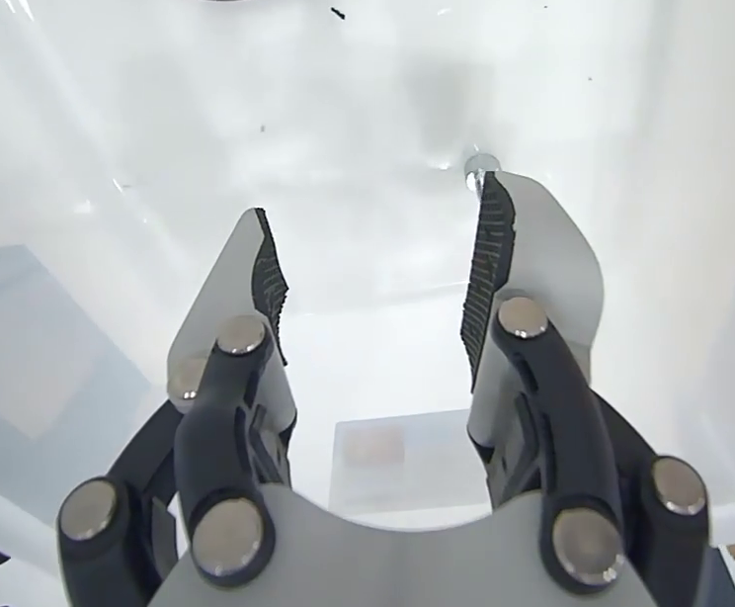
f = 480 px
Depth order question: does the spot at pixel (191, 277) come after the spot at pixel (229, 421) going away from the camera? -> yes
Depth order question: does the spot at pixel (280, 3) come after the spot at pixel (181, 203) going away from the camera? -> no
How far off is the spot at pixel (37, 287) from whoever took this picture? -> 193 millimetres
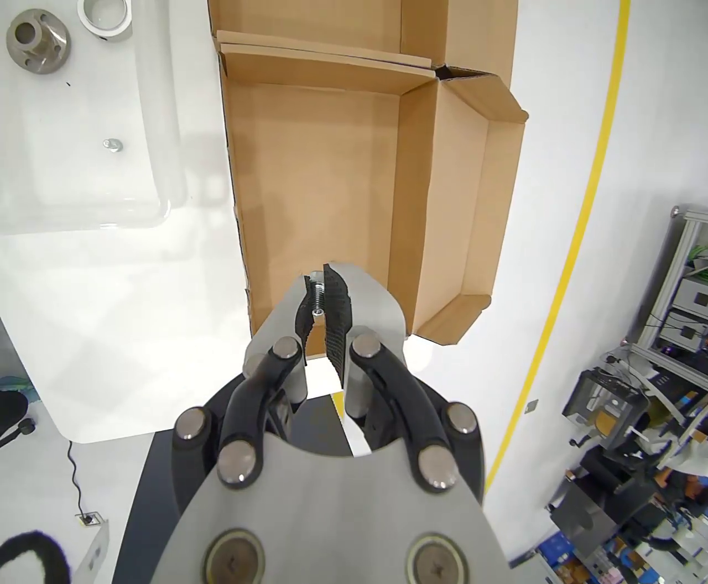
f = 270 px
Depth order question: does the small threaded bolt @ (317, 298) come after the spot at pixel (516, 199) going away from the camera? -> no
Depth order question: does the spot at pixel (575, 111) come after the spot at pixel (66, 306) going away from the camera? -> yes
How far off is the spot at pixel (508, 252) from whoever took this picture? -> 1389 millimetres
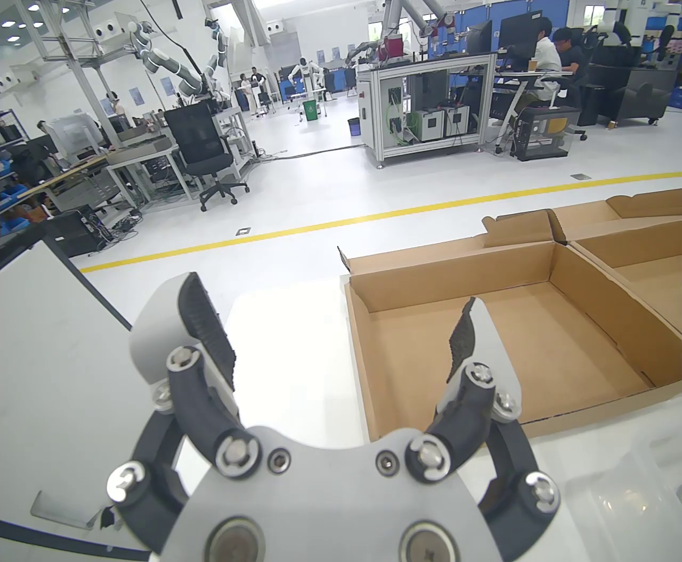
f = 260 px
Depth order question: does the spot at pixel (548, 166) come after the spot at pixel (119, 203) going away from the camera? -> no
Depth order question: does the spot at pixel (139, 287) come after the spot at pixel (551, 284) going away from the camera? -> yes
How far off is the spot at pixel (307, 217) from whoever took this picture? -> 2301 millimetres
